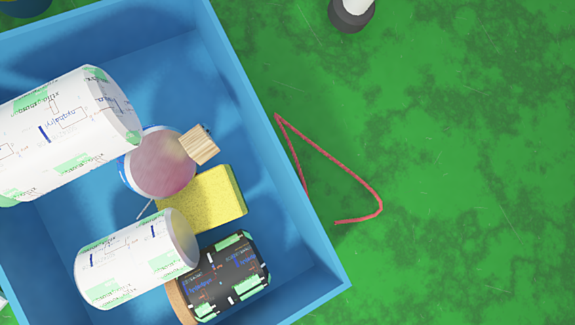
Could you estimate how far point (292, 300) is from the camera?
1.350 feet

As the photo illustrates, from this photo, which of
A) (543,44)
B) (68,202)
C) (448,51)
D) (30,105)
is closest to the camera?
(30,105)

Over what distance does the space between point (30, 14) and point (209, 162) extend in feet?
1.000

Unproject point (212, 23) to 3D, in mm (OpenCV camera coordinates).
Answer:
(-86, -160, 396)

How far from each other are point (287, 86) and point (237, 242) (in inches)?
9.76

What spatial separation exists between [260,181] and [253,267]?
0.134m

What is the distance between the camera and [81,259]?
1.175 ft

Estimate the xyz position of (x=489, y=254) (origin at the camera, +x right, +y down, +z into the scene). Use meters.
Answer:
(0.329, 0.151, 0.564)

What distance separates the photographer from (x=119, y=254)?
1.156 ft

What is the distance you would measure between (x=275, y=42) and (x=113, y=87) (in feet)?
0.877

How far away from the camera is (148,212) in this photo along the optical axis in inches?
18.23

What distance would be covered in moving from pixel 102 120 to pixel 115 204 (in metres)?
0.196

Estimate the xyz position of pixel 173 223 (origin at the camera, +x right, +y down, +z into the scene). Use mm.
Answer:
(-122, 66, 370)

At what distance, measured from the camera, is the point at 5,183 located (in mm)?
296

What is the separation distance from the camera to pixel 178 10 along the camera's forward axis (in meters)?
0.441

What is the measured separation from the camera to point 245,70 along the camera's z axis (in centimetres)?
51.7

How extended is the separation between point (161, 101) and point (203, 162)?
0.147 meters

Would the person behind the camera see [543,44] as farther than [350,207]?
Yes

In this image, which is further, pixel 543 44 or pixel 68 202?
pixel 543 44

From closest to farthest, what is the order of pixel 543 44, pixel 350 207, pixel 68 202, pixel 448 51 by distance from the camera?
pixel 68 202, pixel 350 207, pixel 448 51, pixel 543 44

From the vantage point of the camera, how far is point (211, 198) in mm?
425

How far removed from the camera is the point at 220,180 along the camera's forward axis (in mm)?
423

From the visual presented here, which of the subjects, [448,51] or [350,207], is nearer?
[350,207]
